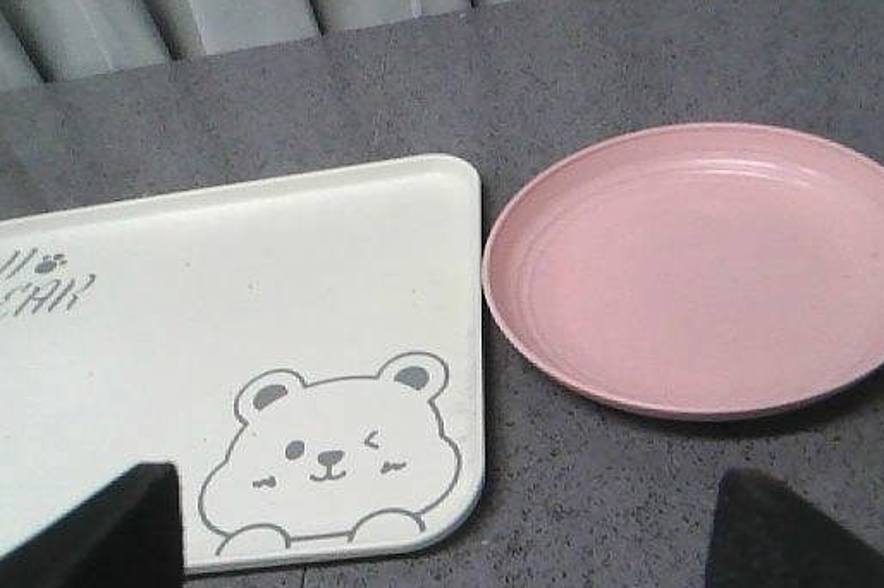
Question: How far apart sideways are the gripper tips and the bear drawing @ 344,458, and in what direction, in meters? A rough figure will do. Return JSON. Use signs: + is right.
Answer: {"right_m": -0.05}

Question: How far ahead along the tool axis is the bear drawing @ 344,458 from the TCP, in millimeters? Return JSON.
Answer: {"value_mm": 229}

